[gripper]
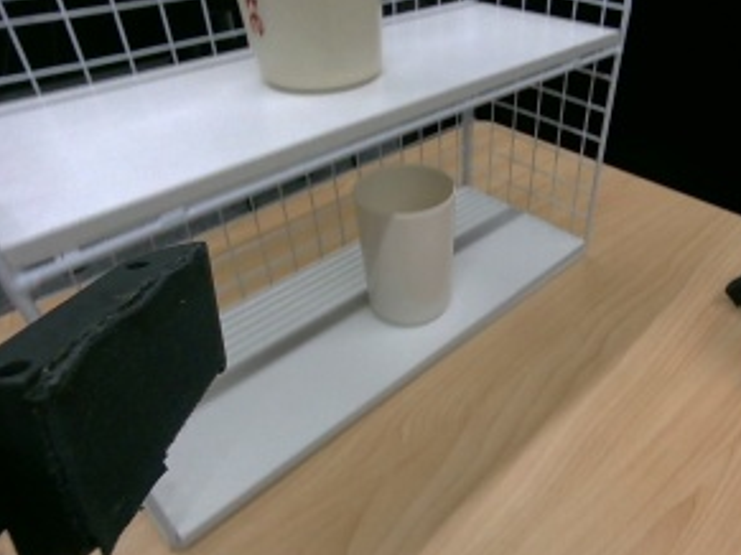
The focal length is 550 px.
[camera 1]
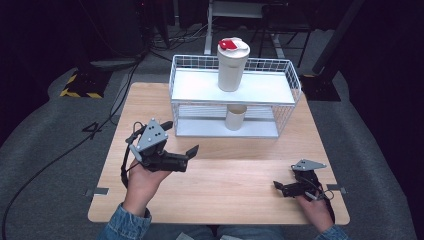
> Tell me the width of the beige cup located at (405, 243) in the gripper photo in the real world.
2.5 inches
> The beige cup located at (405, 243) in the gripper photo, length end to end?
4.6 inches
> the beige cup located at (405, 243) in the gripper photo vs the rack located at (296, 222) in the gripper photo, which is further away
the rack
